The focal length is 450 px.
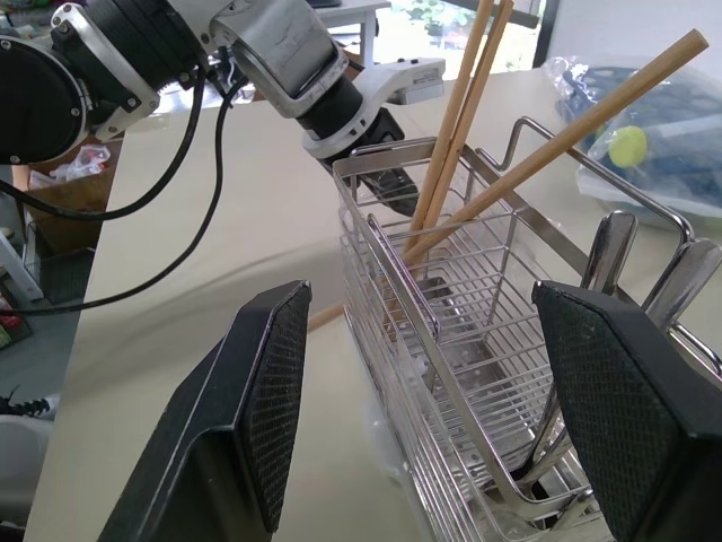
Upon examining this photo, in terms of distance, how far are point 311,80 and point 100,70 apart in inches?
4.77

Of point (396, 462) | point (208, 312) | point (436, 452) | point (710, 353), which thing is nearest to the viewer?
point (710, 353)

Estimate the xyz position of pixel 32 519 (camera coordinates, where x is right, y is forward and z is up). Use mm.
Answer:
(-186, 253, -143)

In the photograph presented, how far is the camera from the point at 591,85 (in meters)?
0.550

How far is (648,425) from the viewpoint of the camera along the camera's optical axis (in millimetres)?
61

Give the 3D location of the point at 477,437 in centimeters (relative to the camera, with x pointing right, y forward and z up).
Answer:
(3.8, 13.7, -5.2)

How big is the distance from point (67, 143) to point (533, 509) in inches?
11.29

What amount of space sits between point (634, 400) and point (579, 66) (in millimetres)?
646

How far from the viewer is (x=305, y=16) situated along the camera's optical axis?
10.36 inches

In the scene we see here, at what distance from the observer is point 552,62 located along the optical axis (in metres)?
0.629

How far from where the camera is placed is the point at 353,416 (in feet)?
0.966

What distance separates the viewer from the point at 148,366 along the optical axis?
0.328 m

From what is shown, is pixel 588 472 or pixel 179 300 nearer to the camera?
pixel 588 472

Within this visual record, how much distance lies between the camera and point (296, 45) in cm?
26.7

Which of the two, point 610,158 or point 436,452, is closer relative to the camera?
point 436,452

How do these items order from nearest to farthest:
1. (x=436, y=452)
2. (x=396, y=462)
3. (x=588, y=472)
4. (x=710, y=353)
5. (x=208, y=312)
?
(x=588, y=472), (x=710, y=353), (x=436, y=452), (x=396, y=462), (x=208, y=312)

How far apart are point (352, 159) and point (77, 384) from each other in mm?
257

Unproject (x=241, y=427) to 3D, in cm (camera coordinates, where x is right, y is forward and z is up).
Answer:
(-1.5, 5.9, -2.1)

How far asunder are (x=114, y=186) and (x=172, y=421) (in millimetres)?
520

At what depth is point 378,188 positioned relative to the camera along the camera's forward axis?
278mm

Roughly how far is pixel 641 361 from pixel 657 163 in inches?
17.36

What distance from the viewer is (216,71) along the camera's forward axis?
28.4 centimetres
